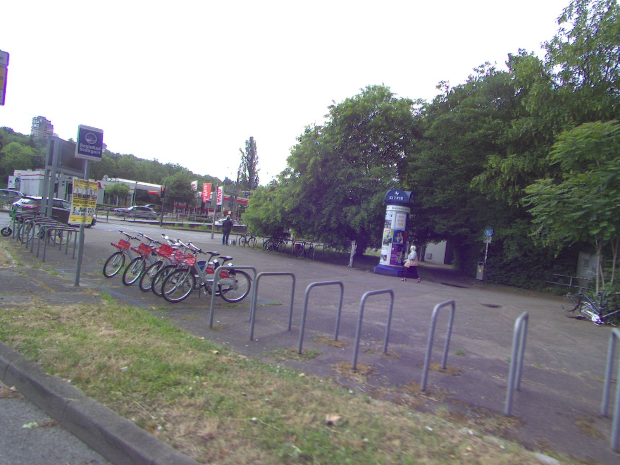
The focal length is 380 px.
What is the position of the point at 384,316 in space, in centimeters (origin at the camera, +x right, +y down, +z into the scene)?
(151, 163, 756)

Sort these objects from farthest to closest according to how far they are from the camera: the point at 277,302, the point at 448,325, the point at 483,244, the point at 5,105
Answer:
the point at 483,244
the point at 5,105
the point at 277,302
the point at 448,325

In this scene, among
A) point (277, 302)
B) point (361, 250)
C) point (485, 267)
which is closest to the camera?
point (277, 302)

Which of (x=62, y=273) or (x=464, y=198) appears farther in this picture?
(x=464, y=198)

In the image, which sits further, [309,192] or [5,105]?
[309,192]

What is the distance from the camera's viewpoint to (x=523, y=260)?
18.1 meters

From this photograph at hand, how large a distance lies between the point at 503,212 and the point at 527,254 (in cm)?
231

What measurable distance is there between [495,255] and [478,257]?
127 cm

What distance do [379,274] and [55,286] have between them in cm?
1385

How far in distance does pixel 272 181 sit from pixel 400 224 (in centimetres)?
1180

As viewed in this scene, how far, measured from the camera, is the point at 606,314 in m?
9.26

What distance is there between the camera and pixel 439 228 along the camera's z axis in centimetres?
1922

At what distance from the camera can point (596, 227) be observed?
930 centimetres

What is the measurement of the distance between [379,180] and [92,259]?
597 inches

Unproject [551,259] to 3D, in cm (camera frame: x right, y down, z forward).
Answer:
(1159, 125, 1770)

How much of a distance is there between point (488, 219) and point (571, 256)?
4.13 metres

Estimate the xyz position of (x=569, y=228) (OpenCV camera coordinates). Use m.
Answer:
(6.84, -0.10, 9.73)

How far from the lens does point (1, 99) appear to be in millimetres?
13502

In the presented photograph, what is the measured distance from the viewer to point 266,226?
72.7 feet

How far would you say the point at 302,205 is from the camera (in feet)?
70.1

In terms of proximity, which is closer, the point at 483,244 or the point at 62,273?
the point at 62,273

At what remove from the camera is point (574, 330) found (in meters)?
8.03

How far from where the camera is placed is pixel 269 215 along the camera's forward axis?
21633 mm
